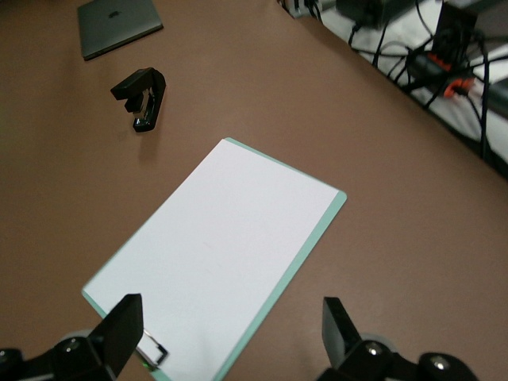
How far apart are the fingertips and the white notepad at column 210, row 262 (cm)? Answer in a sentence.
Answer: Measured at the fingertips, my distance to the white notepad at column 210, row 262 is 23.5cm.
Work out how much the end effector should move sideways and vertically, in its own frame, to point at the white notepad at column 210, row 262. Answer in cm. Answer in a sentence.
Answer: To line the gripper up with the white notepad at column 210, row 262 in its own frame, it should move 4.5cm left and 5.6cm down.
